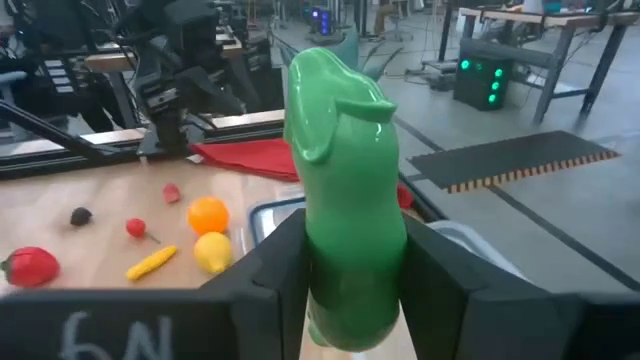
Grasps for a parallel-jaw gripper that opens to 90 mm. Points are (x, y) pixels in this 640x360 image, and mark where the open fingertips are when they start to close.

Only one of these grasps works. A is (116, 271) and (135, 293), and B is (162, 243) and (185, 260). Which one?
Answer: B

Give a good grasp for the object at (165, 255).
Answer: [[148, 252], [172, 269]]

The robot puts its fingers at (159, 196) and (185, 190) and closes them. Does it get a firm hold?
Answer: Yes

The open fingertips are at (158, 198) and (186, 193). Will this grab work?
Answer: Yes

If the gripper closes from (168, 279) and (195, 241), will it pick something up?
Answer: No

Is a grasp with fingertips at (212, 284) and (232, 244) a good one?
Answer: Yes

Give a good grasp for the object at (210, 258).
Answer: [[189, 270], [242, 253]]

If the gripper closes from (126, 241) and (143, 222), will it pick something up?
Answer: Yes

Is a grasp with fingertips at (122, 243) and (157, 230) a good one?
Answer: No

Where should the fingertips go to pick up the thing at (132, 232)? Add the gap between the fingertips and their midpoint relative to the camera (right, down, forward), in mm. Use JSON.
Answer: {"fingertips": [[120, 238], [154, 225]], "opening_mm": 45, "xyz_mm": [-253, 74, 452]}

